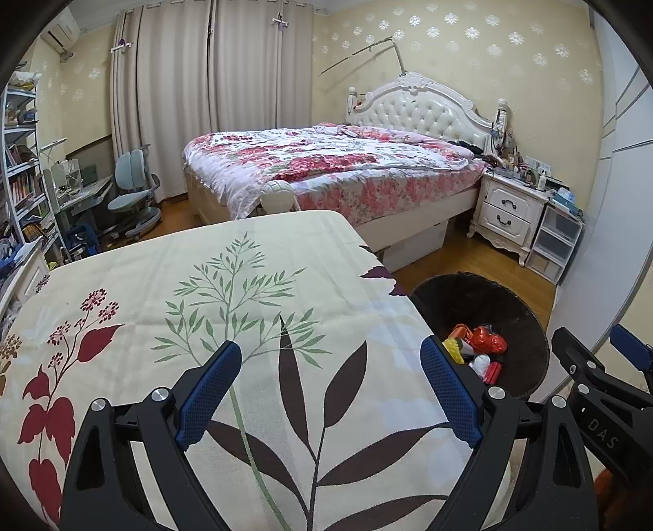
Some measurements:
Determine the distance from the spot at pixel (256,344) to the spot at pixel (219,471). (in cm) 12.9 cm.
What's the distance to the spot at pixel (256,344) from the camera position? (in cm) 23.2 cm.
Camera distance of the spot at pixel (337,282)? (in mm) 316 mm.
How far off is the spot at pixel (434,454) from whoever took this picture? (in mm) 149 mm.
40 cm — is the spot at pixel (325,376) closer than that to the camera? Yes.
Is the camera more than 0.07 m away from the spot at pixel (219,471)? Yes.
